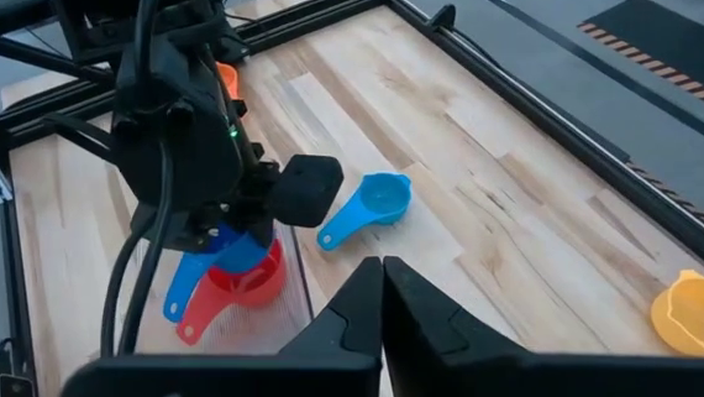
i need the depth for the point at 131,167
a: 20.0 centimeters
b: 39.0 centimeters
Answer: a: 20.0 centimeters
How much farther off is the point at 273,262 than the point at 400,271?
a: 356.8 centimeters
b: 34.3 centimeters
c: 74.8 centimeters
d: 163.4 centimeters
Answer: b: 34.3 centimeters
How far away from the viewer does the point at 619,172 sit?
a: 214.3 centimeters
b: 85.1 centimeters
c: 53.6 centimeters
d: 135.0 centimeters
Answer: c: 53.6 centimeters
